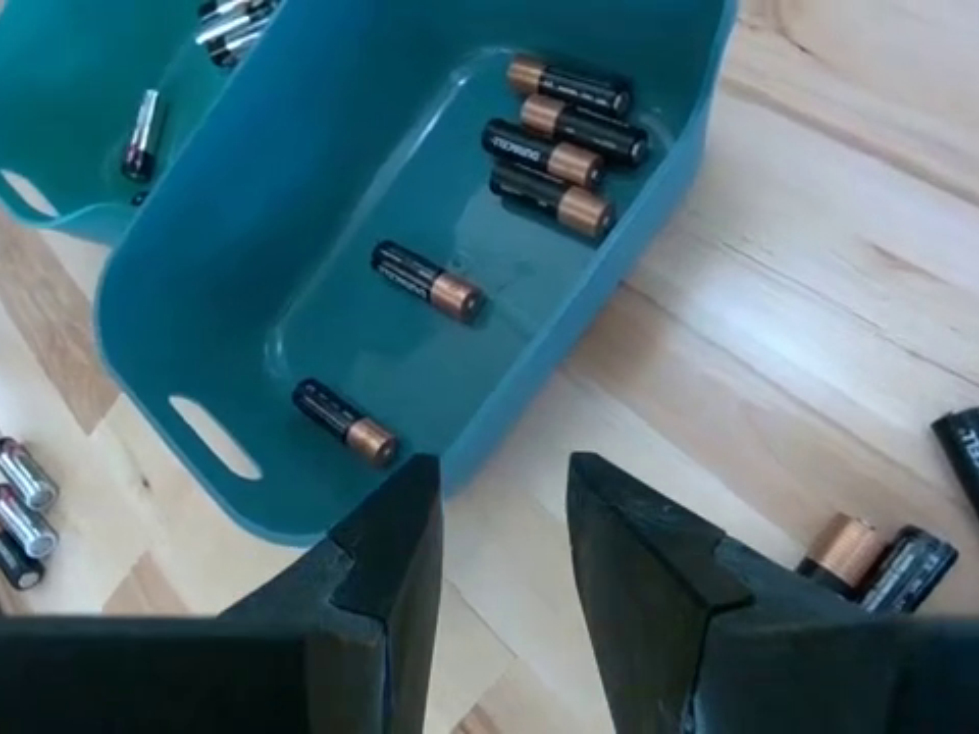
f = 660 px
(1) Scanning the image from left to right, would you reach the copper-topped battery @ (847,547) after or before the gripper?
Options: before | after
Solution: after
(2) Which side edge of the image, right or left, would the copper-topped battery @ (847,547) reach if pushed sideways along the longest route out?
Options: left | right
Solution: left
